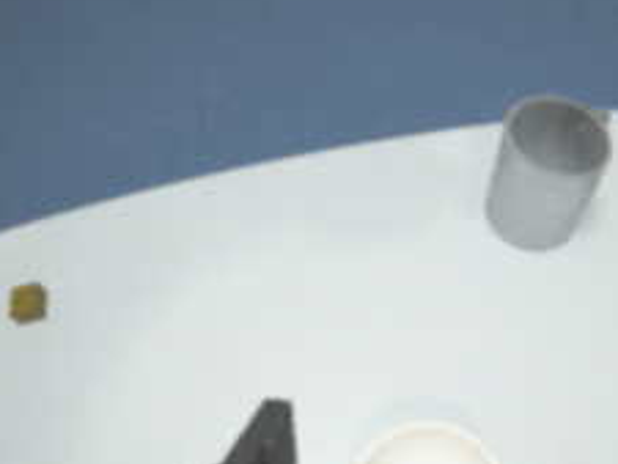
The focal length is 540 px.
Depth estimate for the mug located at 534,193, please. 28.3 cm
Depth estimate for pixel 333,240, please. 35.3 cm
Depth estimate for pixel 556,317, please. 30.2 cm
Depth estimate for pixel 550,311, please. 30.5 cm
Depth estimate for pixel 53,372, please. 32.9 cm
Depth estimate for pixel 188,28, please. 212.3 cm
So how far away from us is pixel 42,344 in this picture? 34.2 cm
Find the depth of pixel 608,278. 31.1 cm
